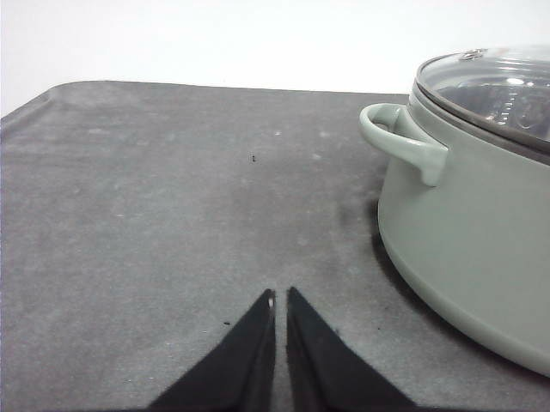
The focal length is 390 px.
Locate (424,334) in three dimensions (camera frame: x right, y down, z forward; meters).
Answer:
(0.092, 0.086, 0.261)

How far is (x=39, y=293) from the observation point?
275mm

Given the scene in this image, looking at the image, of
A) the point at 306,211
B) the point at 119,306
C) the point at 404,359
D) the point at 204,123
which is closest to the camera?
the point at 404,359

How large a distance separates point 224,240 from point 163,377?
130 millimetres

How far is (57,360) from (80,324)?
27 millimetres

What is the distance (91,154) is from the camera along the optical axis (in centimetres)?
45.7

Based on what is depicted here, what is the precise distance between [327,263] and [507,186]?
157mm

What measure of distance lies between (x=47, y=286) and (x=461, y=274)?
27.7 cm

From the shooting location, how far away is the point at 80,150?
1.525 feet

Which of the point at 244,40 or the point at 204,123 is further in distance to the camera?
the point at 244,40

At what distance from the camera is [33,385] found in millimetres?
218

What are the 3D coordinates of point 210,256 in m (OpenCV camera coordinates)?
(-0.062, 0.041, 0.317)

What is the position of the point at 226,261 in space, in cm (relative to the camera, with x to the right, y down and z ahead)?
(-4.8, 4.5, 31.3)

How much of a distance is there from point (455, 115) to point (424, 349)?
14.6 cm

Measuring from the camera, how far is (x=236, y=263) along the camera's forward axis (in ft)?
1.021

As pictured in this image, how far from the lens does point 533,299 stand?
0.198 metres

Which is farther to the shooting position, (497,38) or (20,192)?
(497,38)

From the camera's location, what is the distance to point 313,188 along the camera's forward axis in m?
0.418

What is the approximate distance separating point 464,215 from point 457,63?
161mm

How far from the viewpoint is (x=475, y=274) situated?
217 mm

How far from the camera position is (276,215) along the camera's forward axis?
1.217ft

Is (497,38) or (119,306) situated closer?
(119,306)

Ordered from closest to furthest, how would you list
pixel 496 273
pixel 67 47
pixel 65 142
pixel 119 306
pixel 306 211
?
pixel 496 273
pixel 119 306
pixel 306 211
pixel 65 142
pixel 67 47
